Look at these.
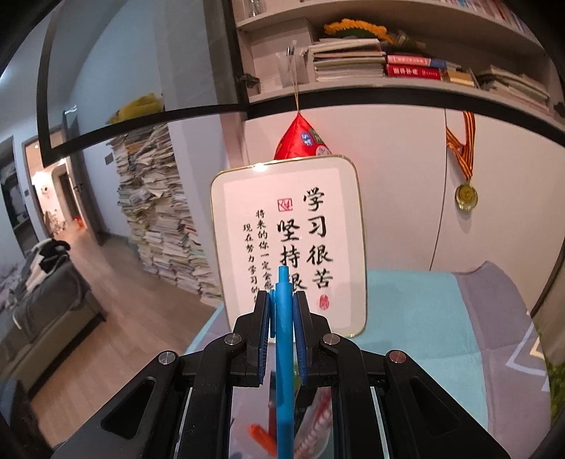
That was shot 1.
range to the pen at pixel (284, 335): 11cm.
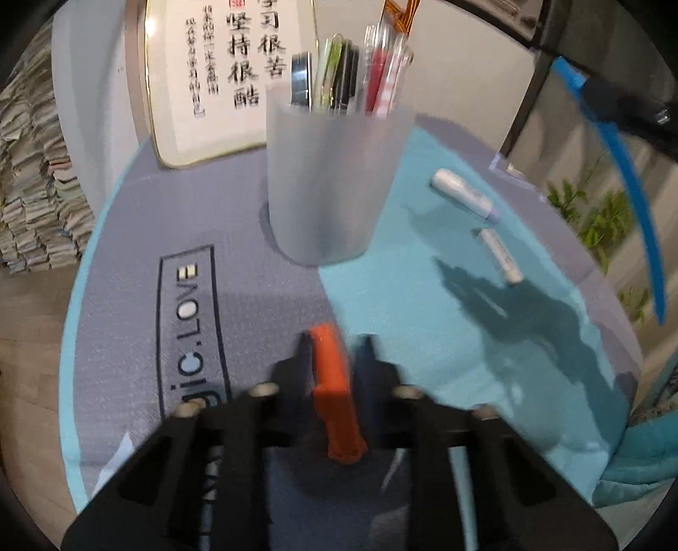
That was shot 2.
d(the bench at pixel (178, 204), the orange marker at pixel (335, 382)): 18cm.
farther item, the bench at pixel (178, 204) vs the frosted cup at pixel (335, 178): The bench.
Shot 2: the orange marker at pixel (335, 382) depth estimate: 11cm.
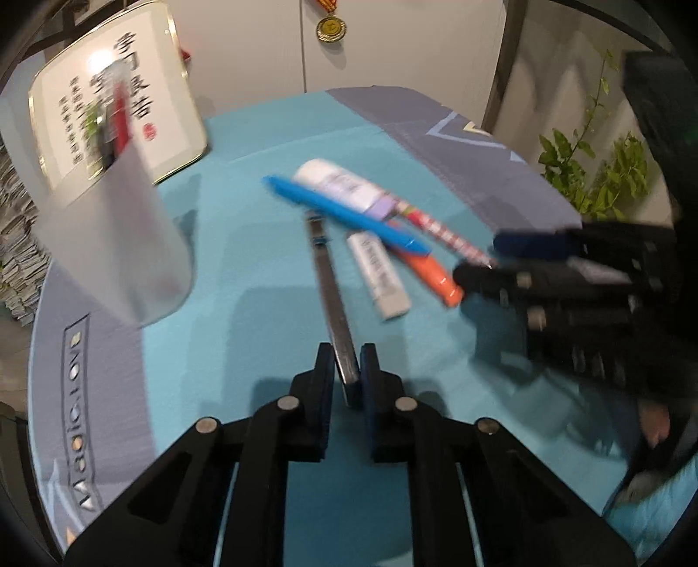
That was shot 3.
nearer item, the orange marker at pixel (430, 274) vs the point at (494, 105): The orange marker at pixel (430, 274).
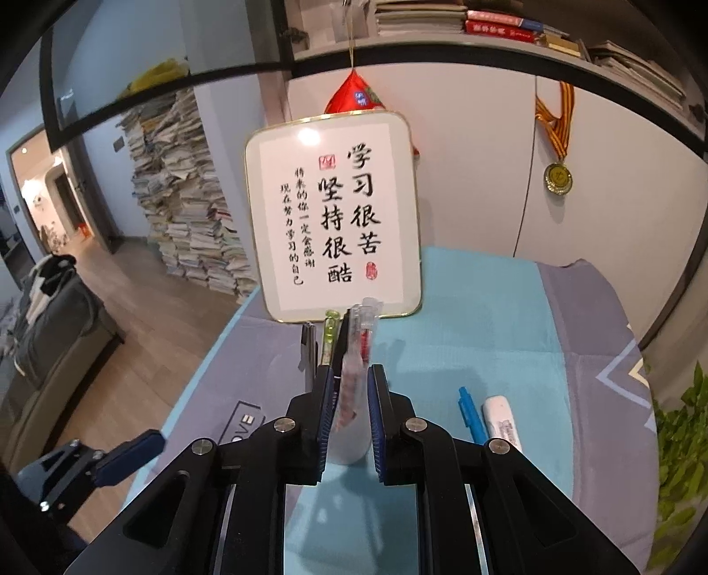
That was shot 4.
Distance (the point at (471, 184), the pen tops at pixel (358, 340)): 48cm.
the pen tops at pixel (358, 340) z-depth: 16cm.
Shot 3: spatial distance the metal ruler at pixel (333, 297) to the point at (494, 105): 86cm.
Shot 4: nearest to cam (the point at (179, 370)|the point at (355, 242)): The point at (355, 242).
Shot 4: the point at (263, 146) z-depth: 27cm.
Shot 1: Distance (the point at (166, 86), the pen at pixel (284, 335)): 75cm.
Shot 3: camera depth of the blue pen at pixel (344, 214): 16cm.
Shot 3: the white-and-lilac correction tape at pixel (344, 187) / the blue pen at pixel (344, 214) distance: 3cm.
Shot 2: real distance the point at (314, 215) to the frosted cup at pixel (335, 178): 2cm.
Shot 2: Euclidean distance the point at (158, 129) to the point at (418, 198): 26cm.
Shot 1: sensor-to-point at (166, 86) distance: 48cm.
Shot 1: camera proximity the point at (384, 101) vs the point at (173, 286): The point at (384, 101).
